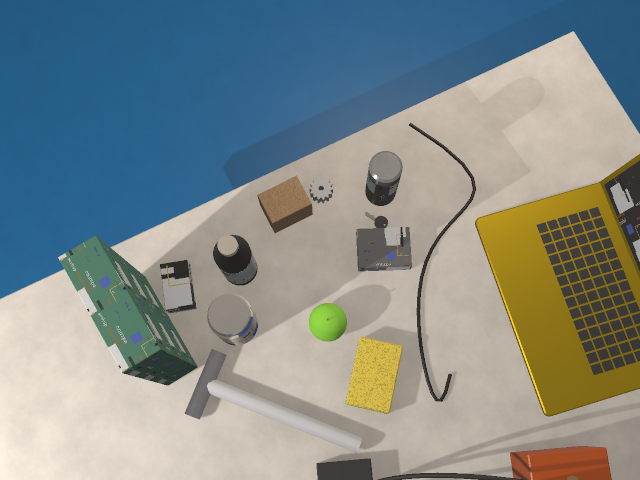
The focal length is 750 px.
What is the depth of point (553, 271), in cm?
125.7
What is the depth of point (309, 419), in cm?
119.2
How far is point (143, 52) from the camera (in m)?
2.34
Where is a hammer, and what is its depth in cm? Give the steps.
Location: (261, 406)
Edges: (198, 381), (358, 448)
Apparent size = √((358 − 198)² + (448 − 381)²) = 173 px
True size ≈ 27.6 cm
Distance = focal length × true size / apparent size = 750 × 27.6 / 173 = 119.7 cm
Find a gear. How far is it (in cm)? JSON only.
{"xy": [321, 186], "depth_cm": 129.1}
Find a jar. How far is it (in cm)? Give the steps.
Location: (232, 319)
Edges: (217, 334), (248, 303)
Apparent size = √((248 − 217)² + (334 − 303)²) = 44 px
True size ≈ 6.6 cm
Distance = focal length × true size / apparent size = 750 × 6.6 / 44 = 112.5 cm
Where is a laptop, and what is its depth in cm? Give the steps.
Location: (573, 288)
Edges: (558, 194), (630, 391)
Apparent size = √((630 − 558)² + (391 − 194)²) = 210 px
True size ≈ 34.4 cm
Distance = focal length × true size / apparent size = 750 × 34.4 / 210 = 122.9 cm
